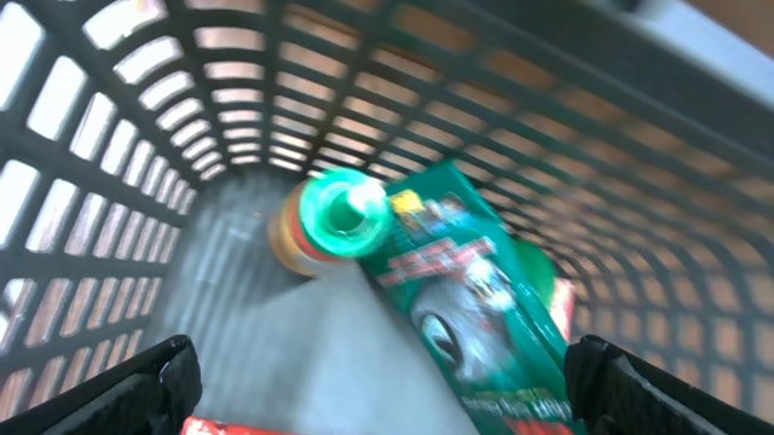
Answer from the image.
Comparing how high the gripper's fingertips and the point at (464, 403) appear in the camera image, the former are higher.
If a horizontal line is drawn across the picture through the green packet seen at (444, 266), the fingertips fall below it.
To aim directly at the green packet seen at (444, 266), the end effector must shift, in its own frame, down.
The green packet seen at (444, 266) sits 18 cm from the gripper's fingertips.
